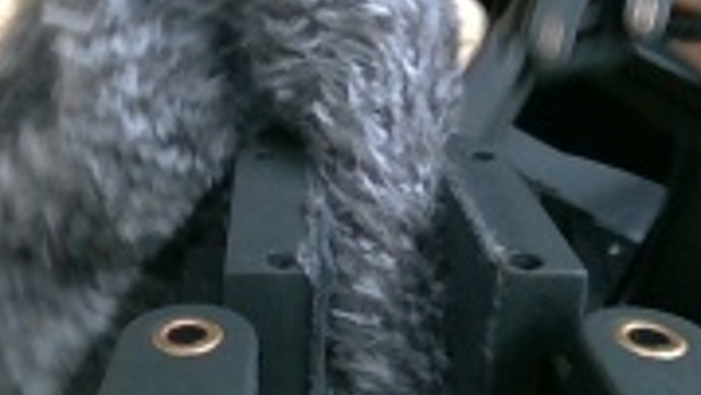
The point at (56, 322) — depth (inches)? It's 4 inches away.
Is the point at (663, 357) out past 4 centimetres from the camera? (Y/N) Y
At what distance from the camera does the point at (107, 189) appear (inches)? The point at (107, 189) sits about 3 inches away.
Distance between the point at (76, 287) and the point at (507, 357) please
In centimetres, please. It's about 5 centimetres.
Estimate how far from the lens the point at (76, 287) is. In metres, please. Somewhere near 0.09 metres.
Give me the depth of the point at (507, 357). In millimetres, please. Its depth is about 76 millimetres.
